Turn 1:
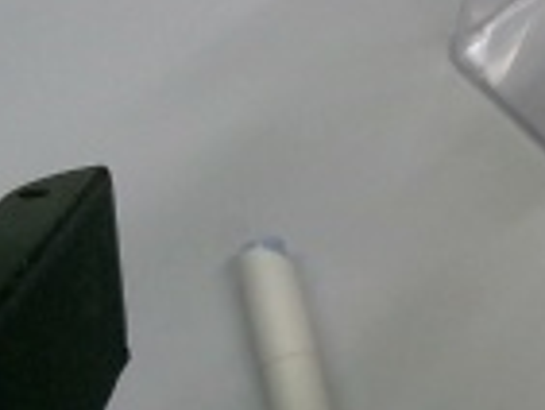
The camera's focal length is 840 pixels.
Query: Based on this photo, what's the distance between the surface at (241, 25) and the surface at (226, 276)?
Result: Straight line: 7.1 centimeters.
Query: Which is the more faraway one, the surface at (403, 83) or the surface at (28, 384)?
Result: The surface at (403, 83), by depth.
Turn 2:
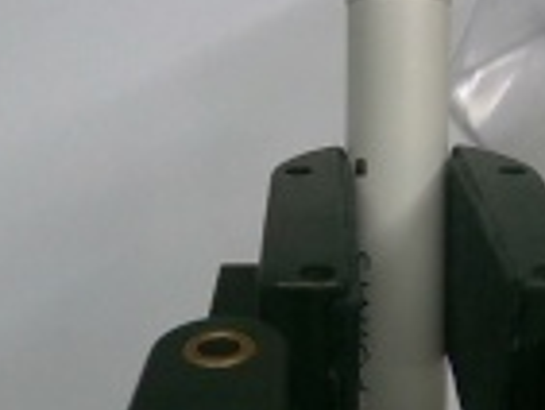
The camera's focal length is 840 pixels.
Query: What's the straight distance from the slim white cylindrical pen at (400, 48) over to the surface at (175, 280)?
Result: Roughly 12.4 centimeters in a straight line.
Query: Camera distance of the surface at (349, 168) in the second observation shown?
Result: 10.1 centimeters from the camera.
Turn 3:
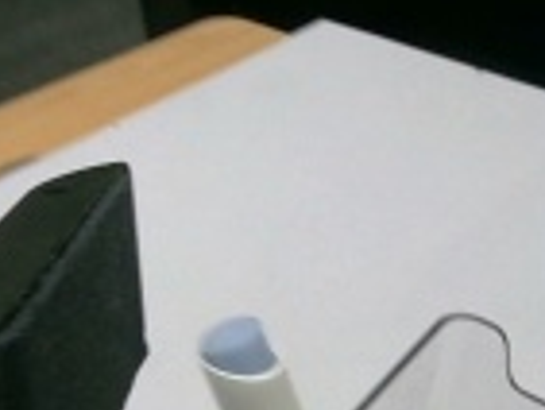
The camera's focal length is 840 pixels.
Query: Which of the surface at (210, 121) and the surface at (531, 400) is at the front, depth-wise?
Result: The surface at (531, 400) sits closer.
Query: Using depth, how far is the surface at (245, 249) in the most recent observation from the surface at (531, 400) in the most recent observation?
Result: Roughly 21.3 centimeters in a straight line.
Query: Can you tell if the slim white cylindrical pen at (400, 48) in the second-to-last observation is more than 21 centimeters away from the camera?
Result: No
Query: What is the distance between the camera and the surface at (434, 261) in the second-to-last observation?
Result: 9.8 centimeters from the camera.
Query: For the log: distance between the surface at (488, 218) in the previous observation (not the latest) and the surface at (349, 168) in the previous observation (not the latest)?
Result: Around 2.2 centimeters.
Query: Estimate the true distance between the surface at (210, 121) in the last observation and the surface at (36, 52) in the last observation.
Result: About 188.1 centimeters apart.
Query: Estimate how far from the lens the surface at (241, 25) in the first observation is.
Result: It's roughly 23.0 centimeters from the lens.
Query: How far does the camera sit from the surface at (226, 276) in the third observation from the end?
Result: The camera is 20.2 centimeters from the surface at (226, 276) in the third observation from the end.
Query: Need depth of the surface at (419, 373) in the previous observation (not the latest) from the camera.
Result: I'd estimate 9.6 centimeters.
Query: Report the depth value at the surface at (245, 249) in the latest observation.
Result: That's 38.9 centimeters.
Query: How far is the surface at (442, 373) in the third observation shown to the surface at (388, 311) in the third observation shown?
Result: Best guess: 15.7 centimeters.
